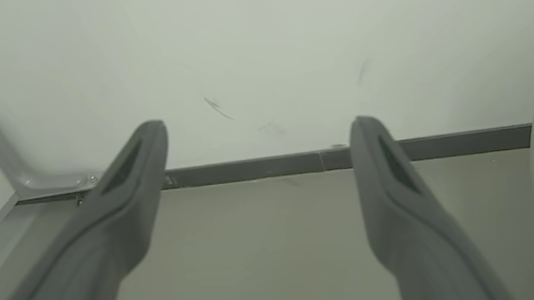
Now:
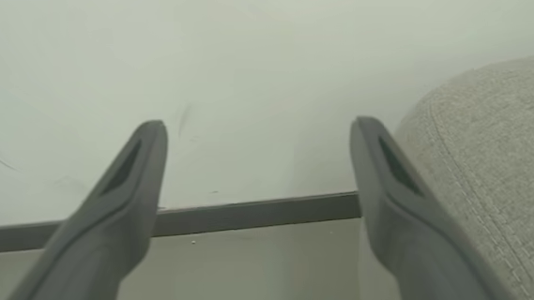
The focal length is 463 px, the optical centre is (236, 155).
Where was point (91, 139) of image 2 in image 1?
[290, 90]
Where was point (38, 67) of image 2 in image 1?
[254, 36]
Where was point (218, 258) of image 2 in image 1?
hidden
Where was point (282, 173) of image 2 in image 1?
[451, 111]
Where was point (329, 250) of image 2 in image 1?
[497, 176]
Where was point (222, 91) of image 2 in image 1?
[400, 42]
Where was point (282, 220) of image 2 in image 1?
[450, 153]
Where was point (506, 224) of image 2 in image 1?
out of view
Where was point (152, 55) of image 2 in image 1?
[342, 18]
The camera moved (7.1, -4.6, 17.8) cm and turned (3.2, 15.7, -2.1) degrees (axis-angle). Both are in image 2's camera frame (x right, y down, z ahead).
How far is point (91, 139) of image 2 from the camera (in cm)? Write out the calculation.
In image 1: (290, 90)
Lens distortion: small
Without the rotation = (290, 90) rotated by (-3.2, -15.7, 2.1) degrees = (164, 116)
Shift in x = 164 − 91 = 73 px
Pixels from centre = 164 − 236 = -72 px
Depth = (focal length × move right − pixels from centre × move ahead) ÷ shift = (463 × 7.1 − (-72) × 17.8) ÷ 73 = (3287.3 − (-1281.6)) ÷ 73 = 4568.9 ÷ 73 = 62.6 cm
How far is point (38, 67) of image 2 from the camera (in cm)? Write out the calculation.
In image 1: (254, 36)
Lens distortion: small
Without the rotation = (254, 36) rotated by (-3.2, -15.7, 2.1) degrees = (130, 59)
Shift in x = 130 − 38 = 92 px
Pixels from centre = 130 − 236 = -106 px
Depth = (focal length × move right − pixels from centre × move ahead) ÷ shift = (463 × 7.1 − (-106) × 17.8) ÷ 92 = (3287.3 − (-1886.8)) ÷ 92 = 5174.1 ÷ 92 = 56.2 cm
